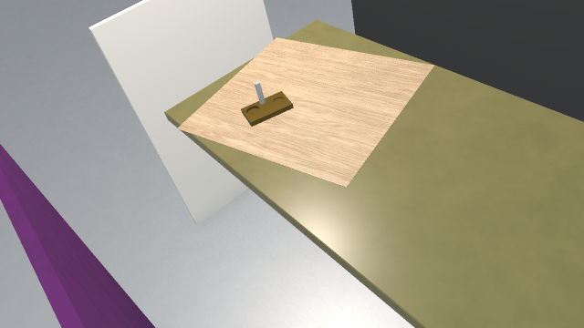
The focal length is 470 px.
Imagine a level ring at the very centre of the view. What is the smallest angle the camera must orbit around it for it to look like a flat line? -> 43°
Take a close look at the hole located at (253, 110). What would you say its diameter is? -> 0.03 metres
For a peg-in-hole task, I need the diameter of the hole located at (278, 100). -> 0.03 metres
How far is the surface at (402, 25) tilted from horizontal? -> 90°
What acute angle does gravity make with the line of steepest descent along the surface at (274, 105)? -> 84°
